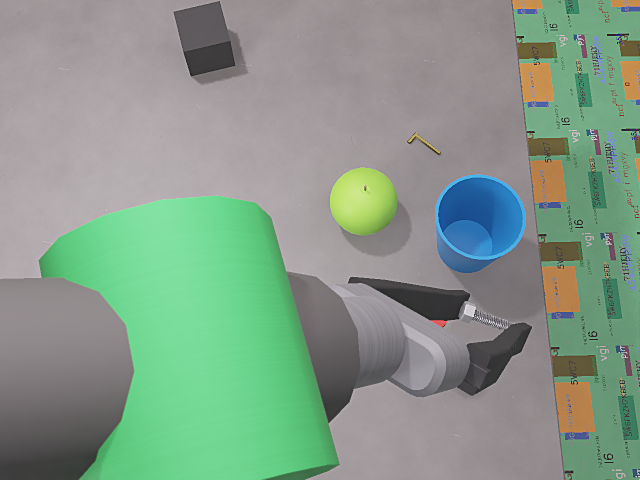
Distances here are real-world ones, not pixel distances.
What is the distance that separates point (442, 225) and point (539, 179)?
86.7cm

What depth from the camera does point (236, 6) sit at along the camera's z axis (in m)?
0.97

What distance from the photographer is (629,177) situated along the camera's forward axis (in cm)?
165.9

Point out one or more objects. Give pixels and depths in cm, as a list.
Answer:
- bolt (472, 314): 55.8 cm
- cup (477, 222): 87.8 cm

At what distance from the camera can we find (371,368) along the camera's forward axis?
1.317 ft

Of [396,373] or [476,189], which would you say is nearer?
[396,373]

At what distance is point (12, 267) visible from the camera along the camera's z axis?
0.87m

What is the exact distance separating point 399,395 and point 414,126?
29.7 centimetres

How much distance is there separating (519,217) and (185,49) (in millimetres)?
394

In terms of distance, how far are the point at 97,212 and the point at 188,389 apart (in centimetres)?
64.7

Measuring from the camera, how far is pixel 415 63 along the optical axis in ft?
3.10

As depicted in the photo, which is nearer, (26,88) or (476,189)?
(476,189)

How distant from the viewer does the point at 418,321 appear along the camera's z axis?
445 mm

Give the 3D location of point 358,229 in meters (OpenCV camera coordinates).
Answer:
(0.039, -0.011, 0.840)

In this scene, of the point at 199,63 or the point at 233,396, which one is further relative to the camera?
the point at 199,63

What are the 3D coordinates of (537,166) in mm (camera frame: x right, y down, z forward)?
(436, -147, 1668)

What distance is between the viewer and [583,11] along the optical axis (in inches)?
70.21

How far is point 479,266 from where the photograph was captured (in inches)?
32.35
